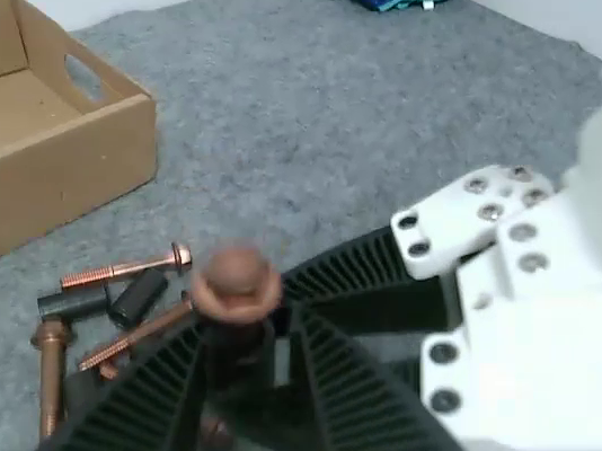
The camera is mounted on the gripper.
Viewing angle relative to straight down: 45 deg
